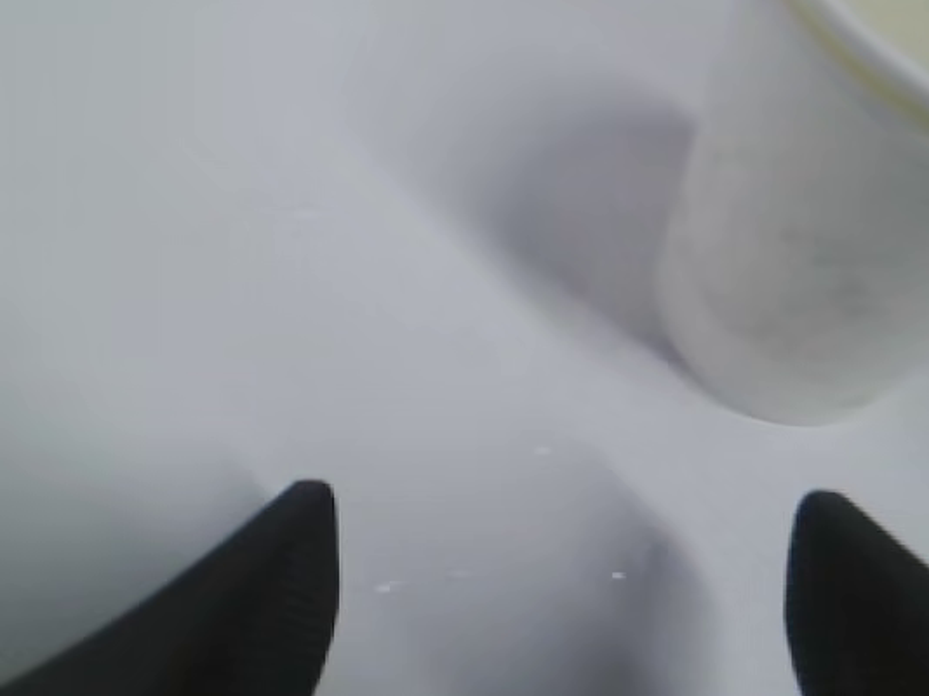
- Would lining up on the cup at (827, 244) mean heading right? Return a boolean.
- true
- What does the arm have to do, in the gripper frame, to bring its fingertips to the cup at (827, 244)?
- right by 3.6 cm, then up by 3.7 cm, then forward by 1.5 cm
